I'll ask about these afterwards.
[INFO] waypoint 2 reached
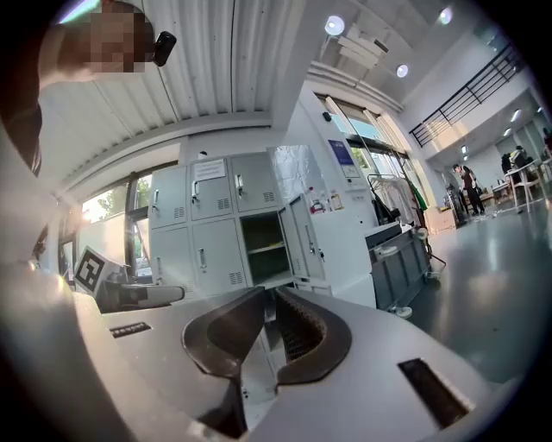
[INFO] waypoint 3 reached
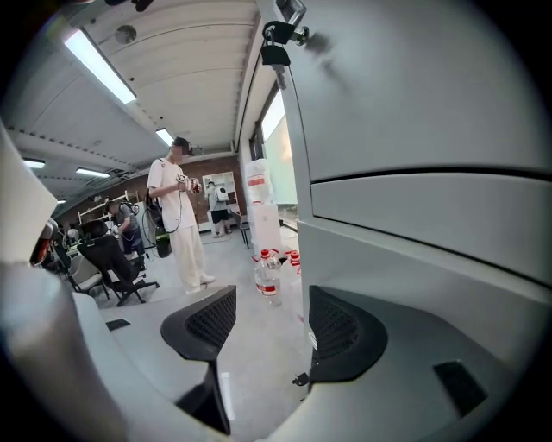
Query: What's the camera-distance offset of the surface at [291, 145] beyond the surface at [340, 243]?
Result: roughly 4.1 cm
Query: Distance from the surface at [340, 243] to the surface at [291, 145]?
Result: roughly 10.9 cm
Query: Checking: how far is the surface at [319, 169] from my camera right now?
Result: roughly 9.6 cm
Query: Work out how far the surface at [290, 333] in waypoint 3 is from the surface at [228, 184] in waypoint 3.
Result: roughly 398.0 cm
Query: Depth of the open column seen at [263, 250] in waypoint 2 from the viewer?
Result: roughly 77.6 cm
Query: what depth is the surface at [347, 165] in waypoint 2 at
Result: roughly 167.3 cm
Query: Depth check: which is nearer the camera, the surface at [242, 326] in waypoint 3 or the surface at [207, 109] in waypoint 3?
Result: the surface at [242, 326] in waypoint 3
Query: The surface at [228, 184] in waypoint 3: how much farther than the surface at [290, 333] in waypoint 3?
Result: roughly 310.7 cm
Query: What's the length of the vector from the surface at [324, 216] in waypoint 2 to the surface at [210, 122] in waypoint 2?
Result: roughly 168.3 cm
